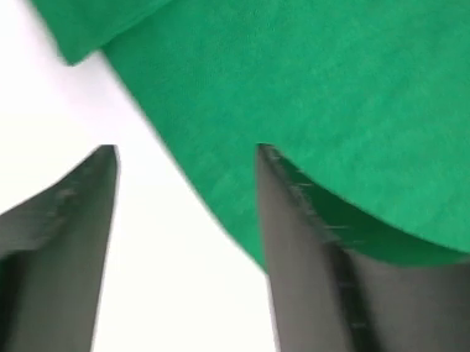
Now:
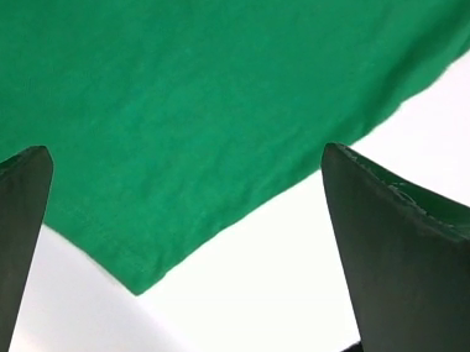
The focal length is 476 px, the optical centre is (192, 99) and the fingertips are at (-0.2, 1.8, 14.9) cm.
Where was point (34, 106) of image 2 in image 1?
[253, 130]
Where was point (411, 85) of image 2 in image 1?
out of view
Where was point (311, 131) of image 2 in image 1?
out of view
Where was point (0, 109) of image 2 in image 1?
[221, 128]
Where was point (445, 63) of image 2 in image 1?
out of view
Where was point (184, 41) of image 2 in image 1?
[424, 81]
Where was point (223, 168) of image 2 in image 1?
[442, 225]
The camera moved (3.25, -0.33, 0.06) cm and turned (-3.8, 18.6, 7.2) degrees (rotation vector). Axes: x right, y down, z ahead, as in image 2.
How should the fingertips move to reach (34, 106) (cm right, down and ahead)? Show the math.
In image 1: (253, 130)
Lens distortion: small
With the camera's turn undone = (253, 130) rotated by (3.8, -18.6, -7.2) degrees = (99, 100)
Parallax in x = 99 - 34 = 65 px
Pixels from centre = 99 - 192 = -93 px
Depth = (focal length · move right - pixels from centre · move ahead) / parallax = (476 · 3.25 - (-93) · 0.06) / 65 = (1547 - (-5.58)) / 65 = 1552.58 / 65 = 23.9 cm
Right of the camera = (x - centre x) · depth / focal length = (34 - 192) · 23.9 / 476 = -7.9 cm
Down from the camera = (y - centre y) · depth / focal length = (106 - 99) · 23.9 / 476 = 0.4 cm
Offset = (right, down, depth) - fingertips = (-7.9, 0.4, 23.9) - (-0.2, 1.8, 14.9) = (-7.7, -1.4, 9.0) cm
Between the fingers? no
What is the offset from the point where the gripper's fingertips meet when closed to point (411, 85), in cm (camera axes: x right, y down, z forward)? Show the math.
In image 1: out of view, so can't triangulate
Depth ≈ 25.7 cm
Right of the camera = (x - centre x) · depth / focal length = (411 - 192) · 25.7 / 476 = 11.8 cm
Down from the camera = (y - centre y) · depth / focal length = (85 - 99) · 25.7 / 476 = -0.8 cm
Offset = (right, down, depth) - fingertips = (11.8, -0.8, 25.7) - (-0.2, 1.8, 14.9) = (12.0, -2.6, 10.8) cm
Between the fingers? no
